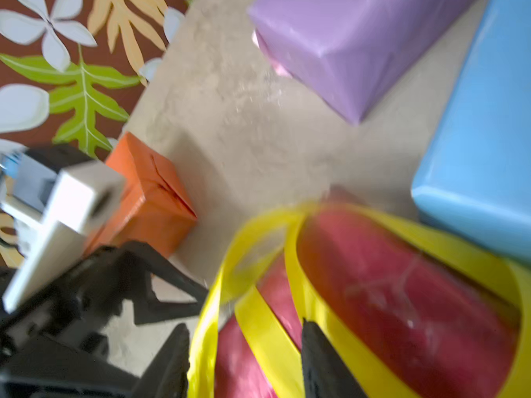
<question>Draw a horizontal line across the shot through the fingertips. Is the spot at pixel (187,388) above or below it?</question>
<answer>below</answer>
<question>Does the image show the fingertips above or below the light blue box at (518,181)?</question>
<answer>below</answer>
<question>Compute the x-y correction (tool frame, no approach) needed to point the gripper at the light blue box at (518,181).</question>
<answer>right by 10.2 cm, then up by 4.5 cm</answer>
